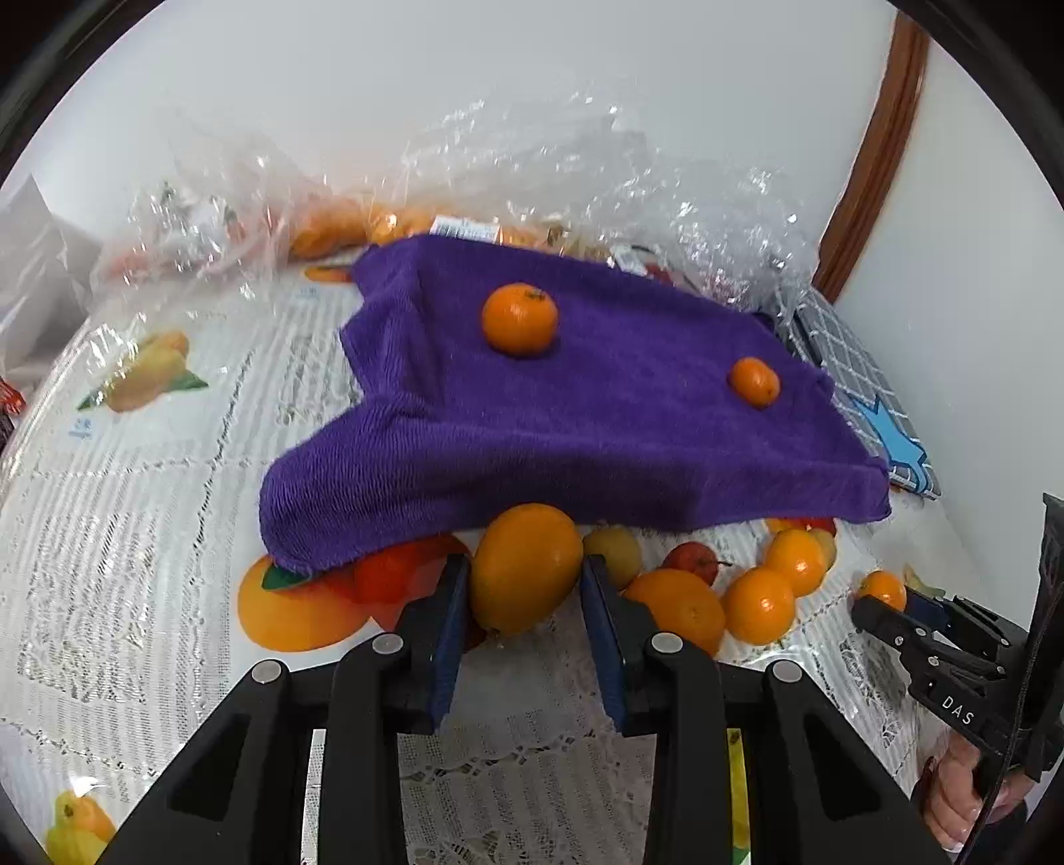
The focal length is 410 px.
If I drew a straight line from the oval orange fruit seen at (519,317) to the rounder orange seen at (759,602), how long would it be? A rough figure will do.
That's roughly 18 centimeters.
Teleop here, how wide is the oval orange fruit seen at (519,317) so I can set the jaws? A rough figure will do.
4 centimeters wide.
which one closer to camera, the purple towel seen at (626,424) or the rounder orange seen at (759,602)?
The nearer one is the rounder orange.
